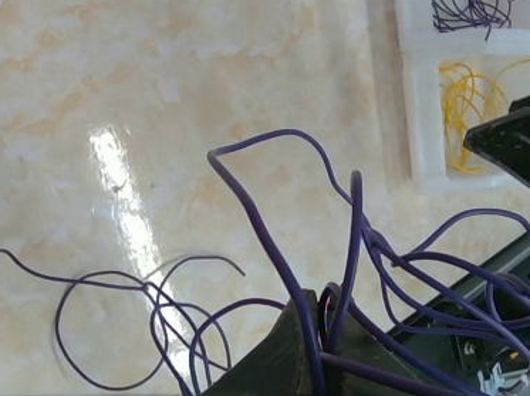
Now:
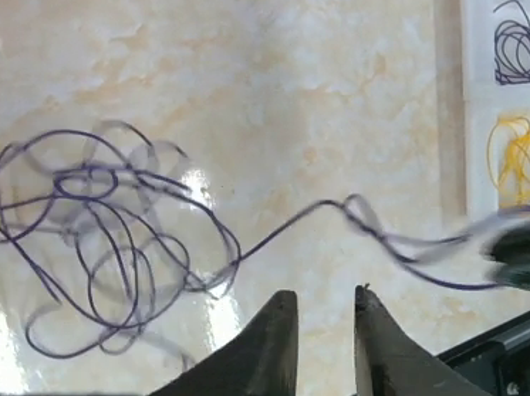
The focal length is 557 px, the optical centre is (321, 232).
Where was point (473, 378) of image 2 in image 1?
[430, 344]
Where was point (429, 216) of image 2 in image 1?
[373, 183]
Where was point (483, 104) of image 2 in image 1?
[423, 55]
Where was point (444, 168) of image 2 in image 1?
[384, 128]
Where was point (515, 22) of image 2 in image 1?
out of view
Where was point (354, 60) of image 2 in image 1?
[277, 14]
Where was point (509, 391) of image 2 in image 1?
[466, 351]
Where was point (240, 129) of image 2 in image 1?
[153, 111]
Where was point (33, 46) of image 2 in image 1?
out of view
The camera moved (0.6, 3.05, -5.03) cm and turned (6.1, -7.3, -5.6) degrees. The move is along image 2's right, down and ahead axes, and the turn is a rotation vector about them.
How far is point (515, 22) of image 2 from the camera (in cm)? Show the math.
Match in image 1: out of view, so can't triangulate
Depth by eye ≈ 57.8 cm
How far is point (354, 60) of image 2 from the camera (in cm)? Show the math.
Match in image 1: (277, 14)
Lens distortion: small
Without the rotation = (277, 14) rotated by (-6.1, 7.3, 5.6) degrees = (366, 80)
Parallax in y = 80 - 60 = 20 px
Pixels from centre = 80 - 232 = -152 px
Depth = (focal length * move down - pixels from centre * move ahead) / parallax = (557 * 3.05 - (-152) * (-5.03)) / 20 = (1698.85 - 764.56) / 20 = 934.29 / 20 = 46.7 cm
